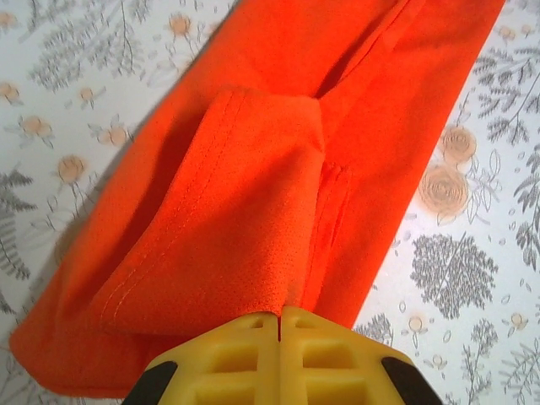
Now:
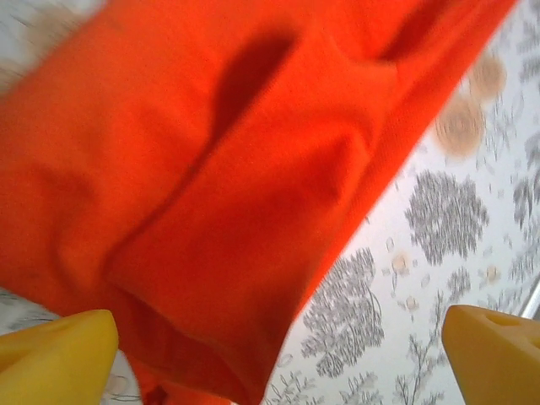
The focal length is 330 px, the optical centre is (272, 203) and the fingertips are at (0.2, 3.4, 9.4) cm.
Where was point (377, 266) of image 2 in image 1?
[394, 328]
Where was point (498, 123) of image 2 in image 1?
[480, 180]
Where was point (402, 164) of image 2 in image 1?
[395, 233]
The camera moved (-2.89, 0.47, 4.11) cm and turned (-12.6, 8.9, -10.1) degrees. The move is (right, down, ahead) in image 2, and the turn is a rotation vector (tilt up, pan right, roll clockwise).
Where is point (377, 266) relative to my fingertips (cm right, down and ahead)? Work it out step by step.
Same point in image 1: (394, 328)
Lens distortion: small
Without the rotation = (394, 328) rotated by (12.6, -8.9, 10.1) degrees = (318, 260)
Disparity in x = 318 - 377 = -59 px
Pixels from centre = 318 - 272 = 46 px
Depth = (focal length × move right - pixels from centre × move ahead) / disparity = (330 × (-2.89) - 46 × 4.11) / (-59) = (-953.7 - 189.06) / (-59) = -1142.76 / (-59) = 19.4 cm
Right of the camera = (x - centre x) × depth / focal length = (377 - 272) × 19.4 / 330 = 6.2 cm
Down from the camera = (y - centre y) × depth / focal length = (266 - 203) × 19.4 / 330 = 3.7 cm
Offset = (right, down, depth) - fingertips = (6.2, 3.7, 19.4) - (0.2, 3.4, 9.4) = (6.0, 0.3, 10.0) cm
Between the fingers? no
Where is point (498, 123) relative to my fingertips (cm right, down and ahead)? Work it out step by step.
Same point in image 1: (480, 180)
Lens distortion: small
Without the rotation = (480, 180) rotated by (12.6, -8.9, 10.1) degrees = (426, 141)
Disparity in x = 426 - 498 = -72 px
Pixels from centre = 426 - 272 = 154 px
Depth = (focal length × move right - pixels from centre × move ahead) / disparity = (330 × (-2.89) - 154 × 4.11) / (-72) = (-953.7 - 632.94) / (-72) = -1586.64 / (-72) = 22.0 cm
Right of the camera ≈ 15.3 cm
Down from the camera ≈ -5.4 cm
Offset = (right, down, depth) - fingertips = (15.3, -5.4, 22.0) - (0.2, 3.4, 9.4) = (15.1, -8.8, 12.6) cm
Between the fingers? no
